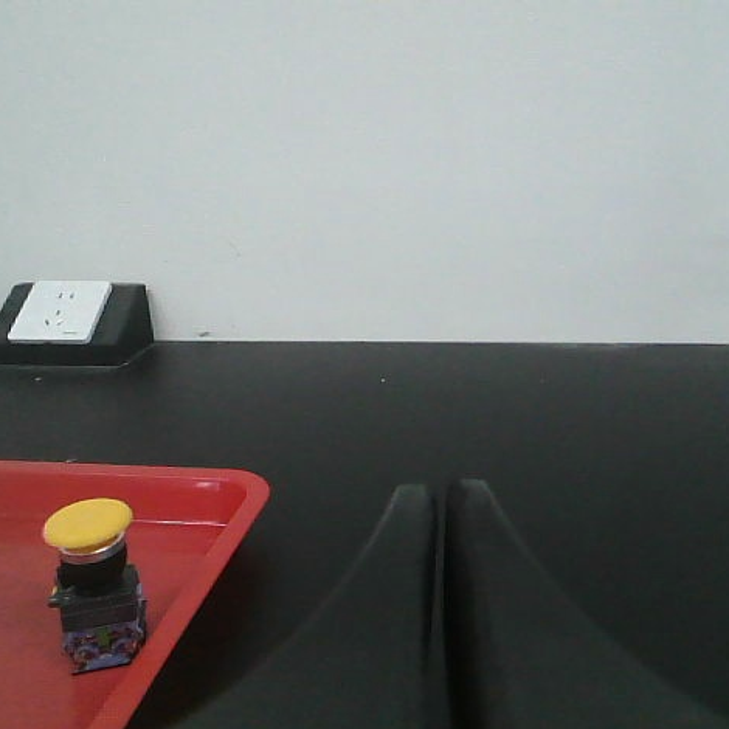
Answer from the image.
Which is farther out, the socket seen at [59, 314] or the tray?
socket
Please work out how wide the socket seen at [59, 314] is. I need it in inches. Number only.
3.5
